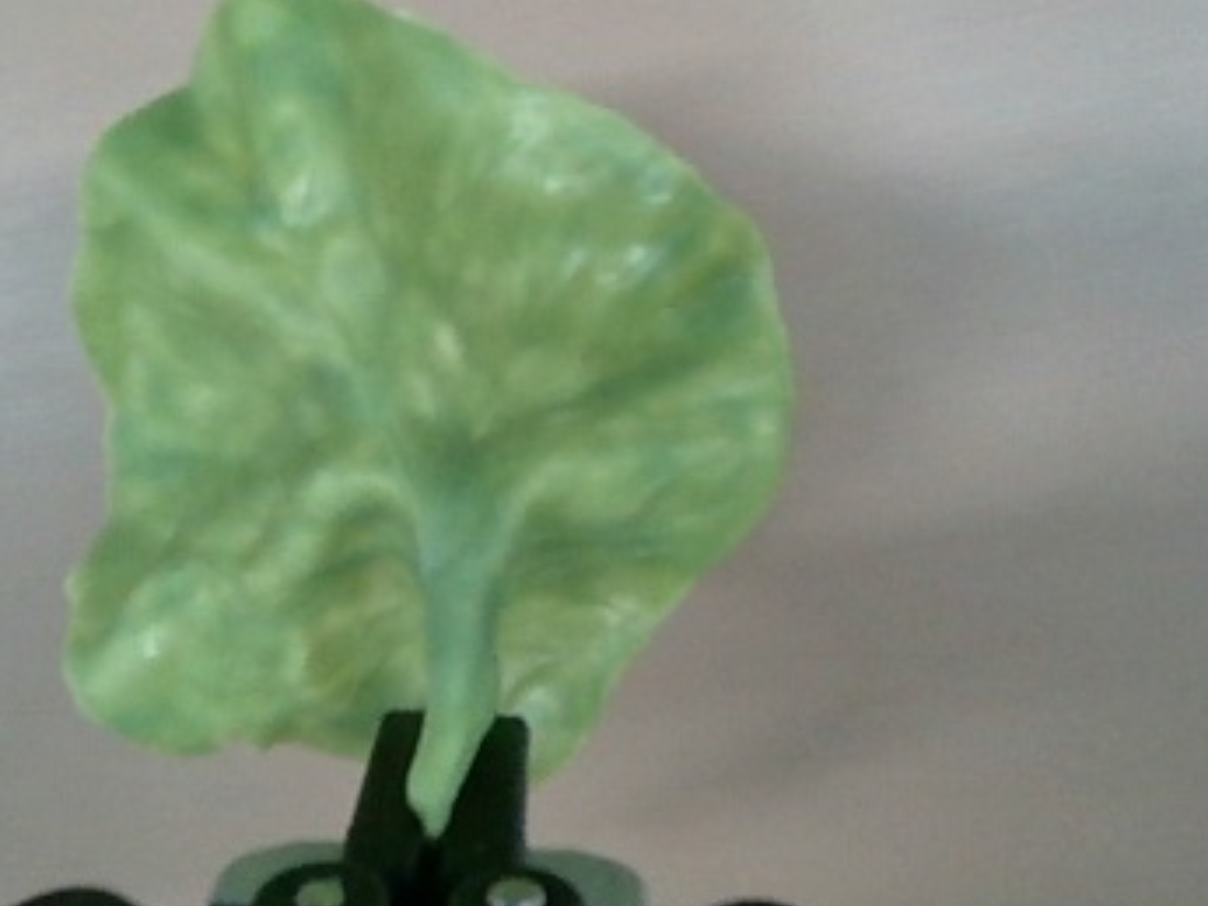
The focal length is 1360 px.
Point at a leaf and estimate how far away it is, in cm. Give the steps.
Position in the image: (435, 341)
Edge pixels: (79, 317), (751, 523)
Size in pixels = sqrt((751 - 79)^2 + (523 - 317)^2) = 703 px
True size: about 8.0 cm
Depth = focal length * true size / size in pixels = 1360 * 8.0 / 703 = 15.5 cm
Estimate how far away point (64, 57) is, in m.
0.248
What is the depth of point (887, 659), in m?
0.256
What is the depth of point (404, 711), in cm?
15.5
